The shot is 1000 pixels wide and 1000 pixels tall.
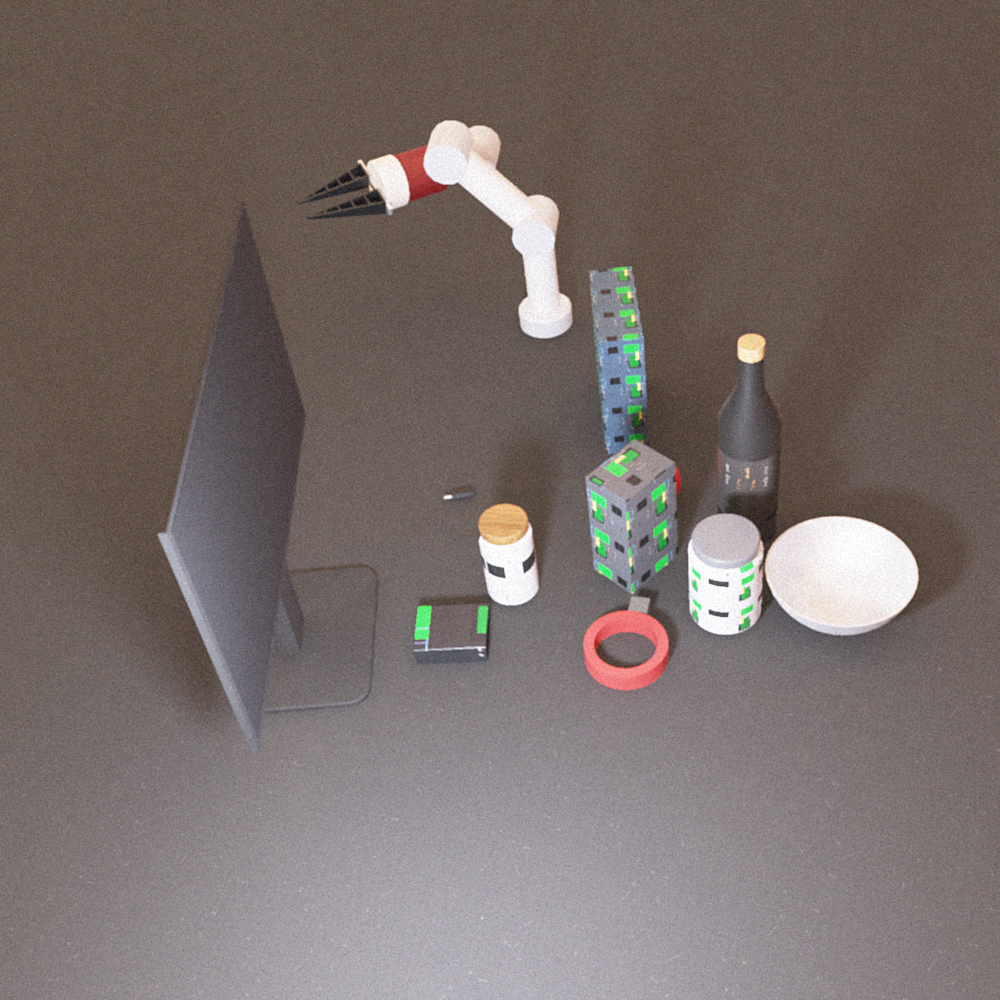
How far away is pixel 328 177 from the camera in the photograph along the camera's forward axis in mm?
2447

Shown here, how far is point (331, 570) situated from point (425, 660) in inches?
8.11

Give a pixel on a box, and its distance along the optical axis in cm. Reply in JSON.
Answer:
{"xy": [633, 515], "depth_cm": 155.1}

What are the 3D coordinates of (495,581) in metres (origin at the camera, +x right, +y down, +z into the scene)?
(-0.006, 0.101, 1.619)

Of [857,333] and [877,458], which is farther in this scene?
[857,333]

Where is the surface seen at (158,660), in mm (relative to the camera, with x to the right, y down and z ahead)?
(-430, 202, 1651)

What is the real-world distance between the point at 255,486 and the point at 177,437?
56.8 cm

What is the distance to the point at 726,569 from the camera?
1494mm

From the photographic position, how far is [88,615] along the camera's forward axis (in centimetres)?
172.1

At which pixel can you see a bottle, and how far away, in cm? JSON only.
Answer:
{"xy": [750, 444], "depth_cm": 154.7}

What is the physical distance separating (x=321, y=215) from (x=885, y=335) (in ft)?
2.802

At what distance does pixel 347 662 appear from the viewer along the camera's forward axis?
1.601 metres

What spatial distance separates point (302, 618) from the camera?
164.8 cm

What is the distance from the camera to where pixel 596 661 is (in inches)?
60.63

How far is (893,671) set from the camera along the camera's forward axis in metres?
1.511

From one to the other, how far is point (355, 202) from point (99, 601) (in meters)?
0.703

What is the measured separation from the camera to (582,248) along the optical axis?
2187mm

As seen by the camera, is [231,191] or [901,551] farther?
[231,191]

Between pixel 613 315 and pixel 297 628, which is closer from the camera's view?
pixel 297 628
